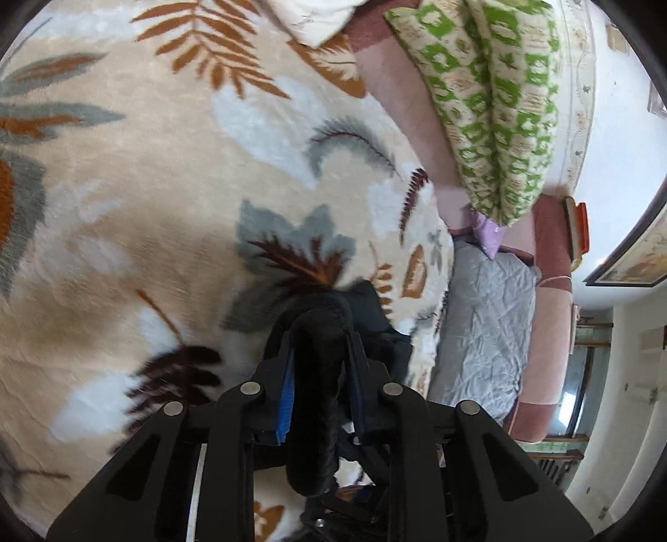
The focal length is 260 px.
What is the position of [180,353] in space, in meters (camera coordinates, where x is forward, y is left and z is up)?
(0.126, 0.080, -0.046)

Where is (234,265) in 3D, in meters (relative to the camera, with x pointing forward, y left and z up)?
(0.160, 0.056, 0.005)

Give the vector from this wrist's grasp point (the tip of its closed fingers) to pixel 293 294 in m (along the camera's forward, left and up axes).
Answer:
(0.079, 0.022, 0.018)

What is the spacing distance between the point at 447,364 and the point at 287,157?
72.9 cm

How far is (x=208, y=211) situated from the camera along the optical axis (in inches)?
5.55

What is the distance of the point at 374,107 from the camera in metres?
0.33

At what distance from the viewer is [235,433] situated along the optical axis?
0.200 feet

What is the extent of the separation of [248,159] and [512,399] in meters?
0.99

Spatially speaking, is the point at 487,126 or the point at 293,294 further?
the point at 487,126

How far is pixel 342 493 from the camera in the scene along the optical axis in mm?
183

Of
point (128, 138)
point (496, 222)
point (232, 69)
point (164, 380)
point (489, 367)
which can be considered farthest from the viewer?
point (489, 367)

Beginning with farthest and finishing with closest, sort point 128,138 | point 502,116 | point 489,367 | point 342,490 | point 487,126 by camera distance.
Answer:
point 489,367
point 487,126
point 502,116
point 342,490
point 128,138

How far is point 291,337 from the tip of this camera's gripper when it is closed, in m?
0.02

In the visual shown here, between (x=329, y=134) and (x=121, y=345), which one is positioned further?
(x=329, y=134)

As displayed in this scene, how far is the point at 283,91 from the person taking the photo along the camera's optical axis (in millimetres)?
181

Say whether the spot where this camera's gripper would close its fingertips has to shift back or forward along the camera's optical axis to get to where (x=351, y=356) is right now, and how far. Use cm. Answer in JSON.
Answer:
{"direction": "back", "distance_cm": 2.8}

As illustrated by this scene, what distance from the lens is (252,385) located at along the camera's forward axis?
8.1 centimetres

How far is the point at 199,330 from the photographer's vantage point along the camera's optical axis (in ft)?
0.45

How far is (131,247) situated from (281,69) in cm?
19.3

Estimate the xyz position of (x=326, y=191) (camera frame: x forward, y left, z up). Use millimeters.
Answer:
(238, -6, 79)

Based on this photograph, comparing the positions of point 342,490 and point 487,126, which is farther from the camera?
point 487,126

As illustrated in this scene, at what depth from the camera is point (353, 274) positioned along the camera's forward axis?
28.6cm

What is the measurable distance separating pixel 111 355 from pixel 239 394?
7.8 cm

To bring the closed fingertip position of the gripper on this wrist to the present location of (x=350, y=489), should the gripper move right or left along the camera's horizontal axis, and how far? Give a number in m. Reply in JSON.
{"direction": "right", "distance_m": 0.030}

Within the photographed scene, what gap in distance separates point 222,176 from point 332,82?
0.20 metres

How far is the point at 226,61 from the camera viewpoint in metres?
0.13

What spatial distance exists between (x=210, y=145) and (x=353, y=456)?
243 mm
